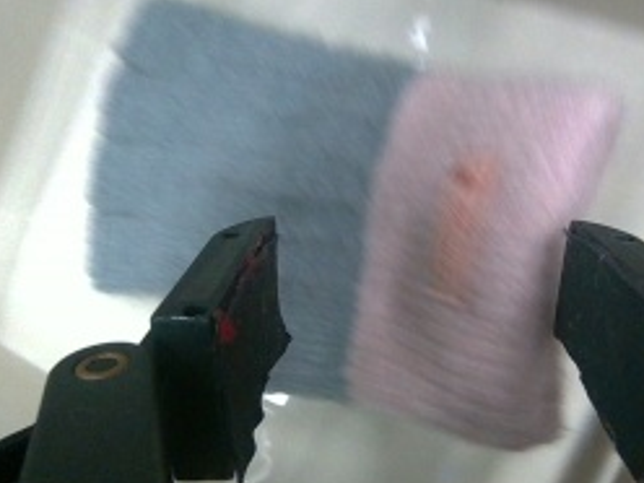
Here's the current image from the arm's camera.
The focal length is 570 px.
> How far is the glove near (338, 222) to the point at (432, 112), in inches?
1.8 inches.
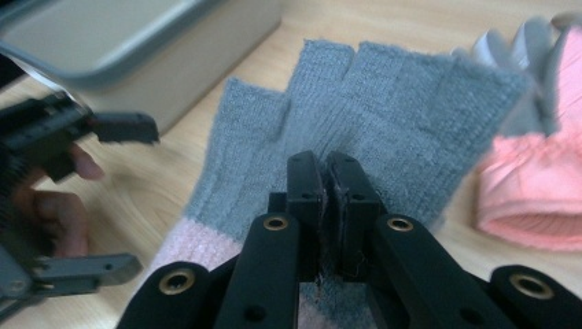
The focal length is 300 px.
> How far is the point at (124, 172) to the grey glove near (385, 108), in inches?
9.7 inches.
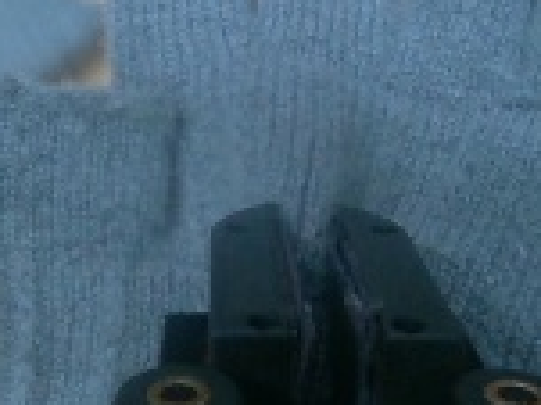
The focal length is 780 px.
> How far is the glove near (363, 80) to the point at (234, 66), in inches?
0.7 inches.
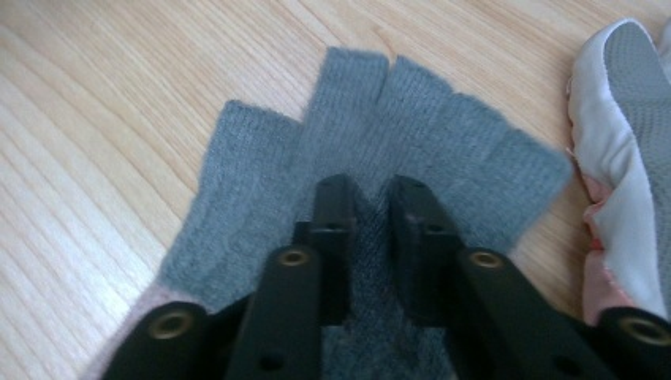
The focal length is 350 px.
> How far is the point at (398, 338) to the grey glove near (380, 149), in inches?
2.0 inches.
